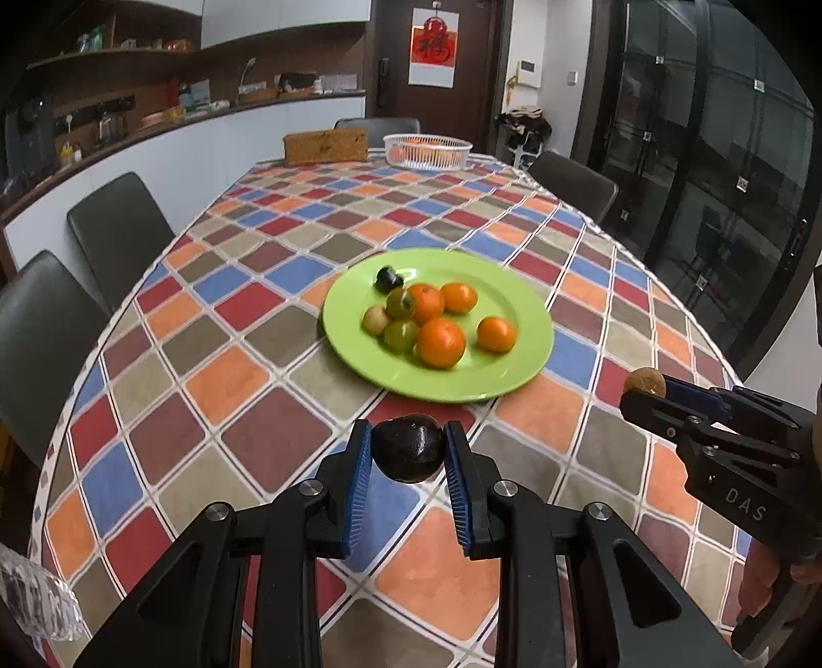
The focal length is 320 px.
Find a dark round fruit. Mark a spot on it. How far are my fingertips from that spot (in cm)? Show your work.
Where the fingertips would meet: at (406, 431), depth ≈ 13.1 cm
Dark round fruit: at (409, 447), depth ≈ 10.6 cm
Forward = object depth - fingertip depth = 10.6 - 13.1 = -2.5 cm
Right of the fingertips ≈ 0.1 cm
Down from the fingertips ≈ -0.1 cm
Straight-line distance = sqrt(forward^2 + right^2 + down^2) = sqrt((-2.5)^2 + 0.1^2 + (-0.1)^2) = 2.5 cm
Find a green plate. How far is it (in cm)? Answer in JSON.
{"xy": [509, 303], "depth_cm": 31.7}
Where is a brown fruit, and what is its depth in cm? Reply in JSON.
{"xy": [645, 381], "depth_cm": 13.9}
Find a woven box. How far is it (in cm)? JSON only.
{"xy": [325, 146], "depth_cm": 75.8}
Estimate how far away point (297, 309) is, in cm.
30.9
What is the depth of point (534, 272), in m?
0.39
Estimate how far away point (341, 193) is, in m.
0.58
